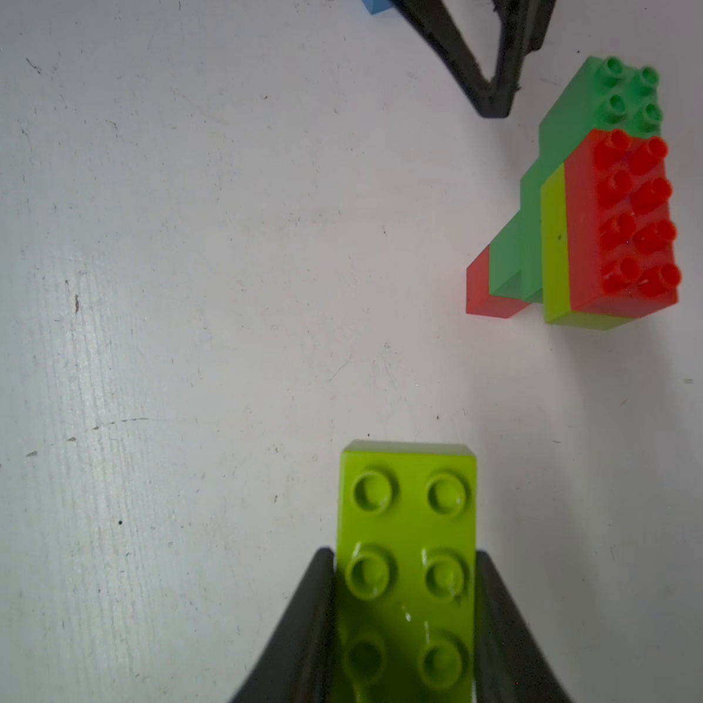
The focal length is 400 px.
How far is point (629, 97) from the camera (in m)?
0.161
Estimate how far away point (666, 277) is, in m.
0.147
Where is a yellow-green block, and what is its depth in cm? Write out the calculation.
Position in the image: (408, 487)
Opposite edges: (337, 571), (474, 575)
Apparent size = √((474 - 337)² + (575 - 571)²) = 137 px
True size ≈ 3.0 cm
Distance = focal length · true size / apparent size = 400 · 3.0 / 137 = 8.8 cm
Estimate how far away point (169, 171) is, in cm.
25.0
